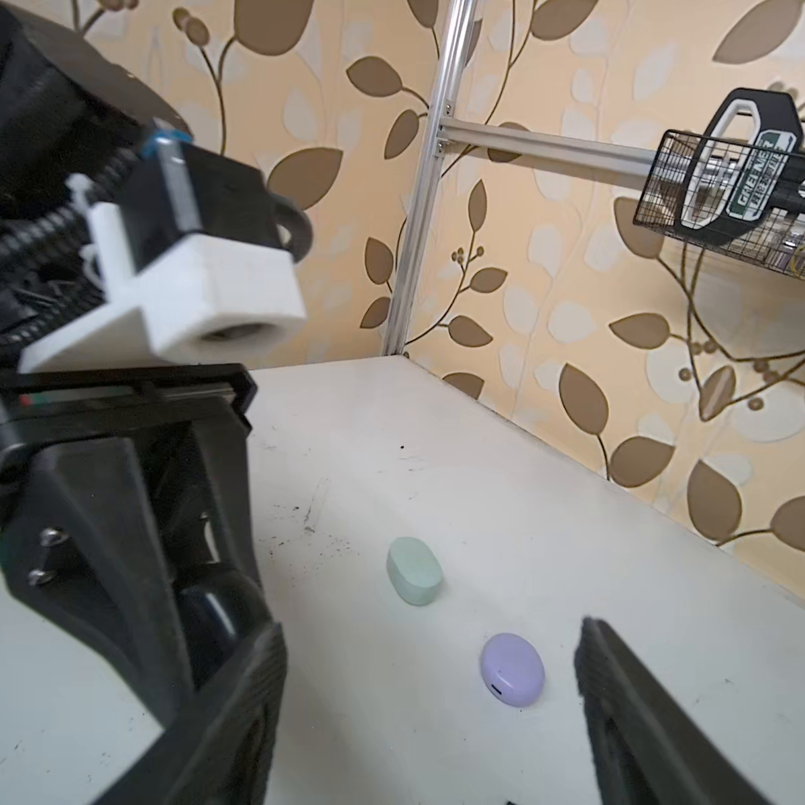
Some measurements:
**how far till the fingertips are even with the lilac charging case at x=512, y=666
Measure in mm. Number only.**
155

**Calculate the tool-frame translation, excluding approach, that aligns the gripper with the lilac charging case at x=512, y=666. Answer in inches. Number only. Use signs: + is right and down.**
2.5, 9.5

